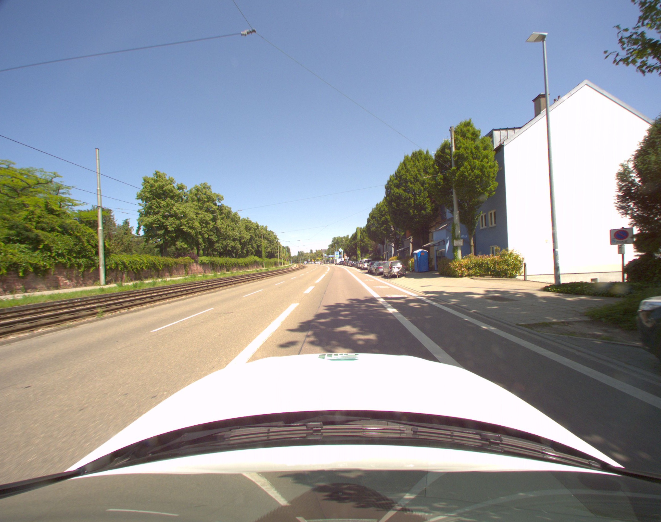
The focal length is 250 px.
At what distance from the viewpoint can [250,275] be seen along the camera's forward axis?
108 feet

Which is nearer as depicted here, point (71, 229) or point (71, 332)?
point (71, 332)

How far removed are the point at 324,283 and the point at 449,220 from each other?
1433 cm

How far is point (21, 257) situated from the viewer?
16.0 metres

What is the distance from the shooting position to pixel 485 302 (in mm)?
8467

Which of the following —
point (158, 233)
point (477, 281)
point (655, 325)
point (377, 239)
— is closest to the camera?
point (655, 325)

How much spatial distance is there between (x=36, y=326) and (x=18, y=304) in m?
6.79

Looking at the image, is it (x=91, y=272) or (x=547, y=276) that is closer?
(x=547, y=276)

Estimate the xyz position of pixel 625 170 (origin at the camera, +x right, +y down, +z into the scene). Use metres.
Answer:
(9.73, -2.95, 8.29)

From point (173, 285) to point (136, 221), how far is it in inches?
1129

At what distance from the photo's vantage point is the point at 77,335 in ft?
20.1

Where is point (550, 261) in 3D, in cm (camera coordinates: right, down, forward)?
(1514, 17, 1739)

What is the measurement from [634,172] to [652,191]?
801mm

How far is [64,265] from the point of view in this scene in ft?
60.8

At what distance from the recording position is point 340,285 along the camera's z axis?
1515cm

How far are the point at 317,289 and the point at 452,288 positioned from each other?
272 inches

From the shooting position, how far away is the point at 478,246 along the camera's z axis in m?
21.3

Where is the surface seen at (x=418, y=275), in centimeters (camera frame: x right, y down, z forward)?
(693, 135, 2053)

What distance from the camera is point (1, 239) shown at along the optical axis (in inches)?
633

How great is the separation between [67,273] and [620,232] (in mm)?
32648

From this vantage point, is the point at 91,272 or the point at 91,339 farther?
the point at 91,272

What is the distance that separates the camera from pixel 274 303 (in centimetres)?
948

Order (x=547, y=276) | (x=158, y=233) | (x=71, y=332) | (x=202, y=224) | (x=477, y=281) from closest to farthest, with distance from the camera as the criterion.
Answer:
1. (x=71, y=332)
2. (x=477, y=281)
3. (x=547, y=276)
4. (x=158, y=233)
5. (x=202, y=224)
